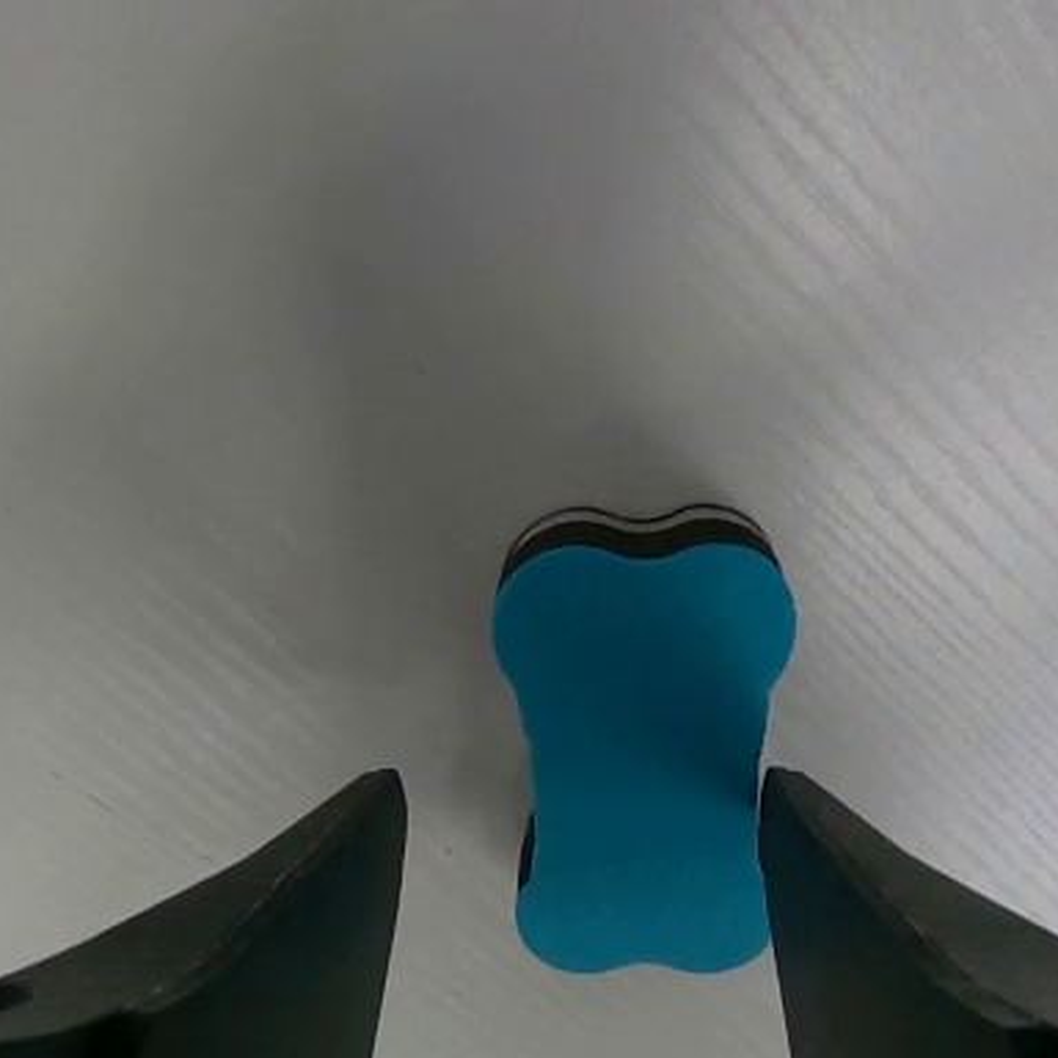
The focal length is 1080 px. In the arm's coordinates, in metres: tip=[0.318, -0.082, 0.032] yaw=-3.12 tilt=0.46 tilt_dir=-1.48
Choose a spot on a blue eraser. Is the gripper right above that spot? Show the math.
Blue eraser: at (643, 632)
Spot straight below the gripper: (577, 802)
Error right in the image ≈ 0.009 m
Error up in the image ≈ 0.026 m
Image right, in the arm's axes = (cos(yaw), sin(yaw)) = (cos(-3.12), sin(-3.12)) = (-1.000, -0.022)
Image up, in the arm's axes = (-sin(yaw), cos(yaw)) = (0.022, -1.000)
Move = error right × image right + error up × image up = 0.009 × (-1.000, -0.022) + 0.026 × (0.022, -1.000) = (-0.008, -0.026) m
New position = tip + move = (0.318, -0.082) + (-0.008, -0.026) = (0.310, -0.108) m
Distance to move = √((-0.008)² + (-0.026)²) = 0.027 m
Lined up (within 0.02 m)? 0.027 ≥ 0.02, so no
